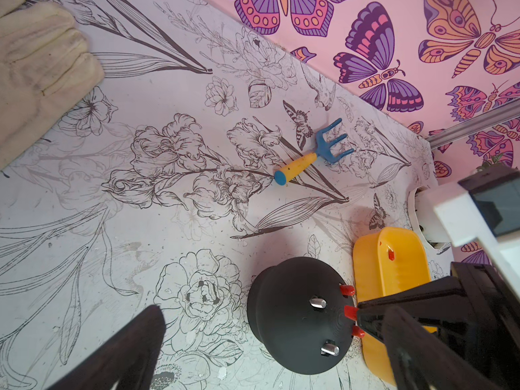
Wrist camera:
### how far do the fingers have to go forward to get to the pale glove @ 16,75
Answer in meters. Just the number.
0.185

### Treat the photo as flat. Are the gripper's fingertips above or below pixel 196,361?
above

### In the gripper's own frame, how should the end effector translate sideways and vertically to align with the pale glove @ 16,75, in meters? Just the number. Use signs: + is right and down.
-0.255, -0.085

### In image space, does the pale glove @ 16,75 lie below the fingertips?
no

